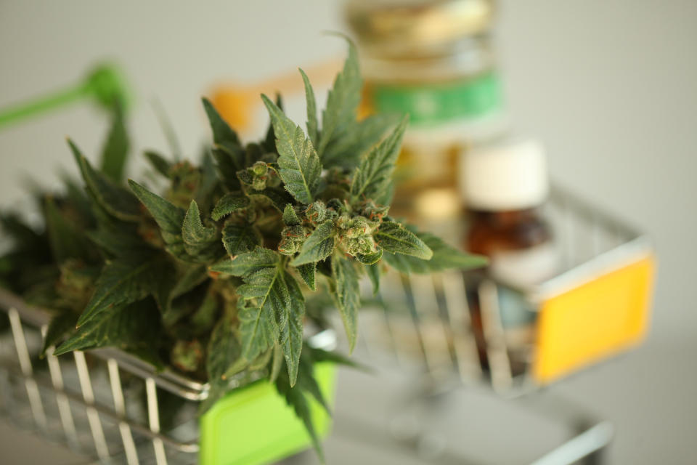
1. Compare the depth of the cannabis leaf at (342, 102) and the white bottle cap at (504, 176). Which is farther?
The white bottle cap
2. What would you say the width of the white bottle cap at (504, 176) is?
2.5 centimeters
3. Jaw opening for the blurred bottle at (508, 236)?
2.4 centimeters
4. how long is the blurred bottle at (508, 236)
6.6 centimeters
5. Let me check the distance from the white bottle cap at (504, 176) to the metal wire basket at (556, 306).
3.9 centimeters
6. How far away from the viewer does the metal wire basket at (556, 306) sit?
25.9 centimeters
